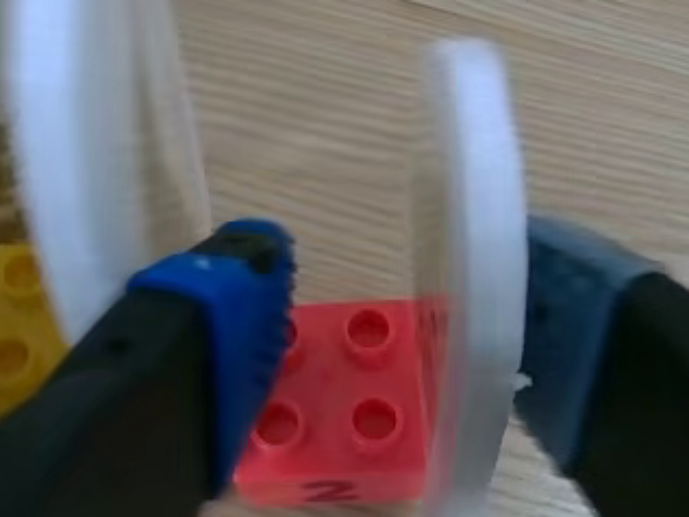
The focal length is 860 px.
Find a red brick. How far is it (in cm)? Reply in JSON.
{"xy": [351, 407], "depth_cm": 14.2}
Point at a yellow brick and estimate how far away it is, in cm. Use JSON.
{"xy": [11, 335], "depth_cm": 14.4}
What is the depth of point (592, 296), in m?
0.11
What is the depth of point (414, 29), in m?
0.21
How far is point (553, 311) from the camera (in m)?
0.12
